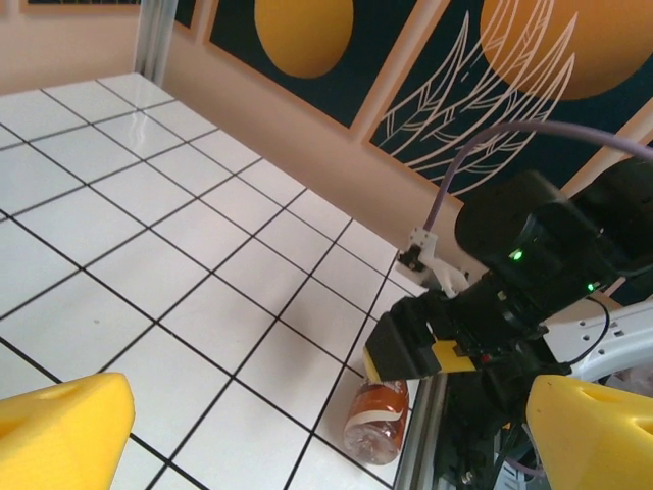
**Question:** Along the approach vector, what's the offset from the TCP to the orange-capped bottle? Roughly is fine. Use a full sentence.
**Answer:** The approach depth from the fingertips to the orange-capped bottle is about 0.20 m.

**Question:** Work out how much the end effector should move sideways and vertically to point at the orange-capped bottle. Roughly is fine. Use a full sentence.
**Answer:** The alignment correction needed for the orange-capped bottle in the end effector's frame is 0.05 m to the right and 0.25 m down.

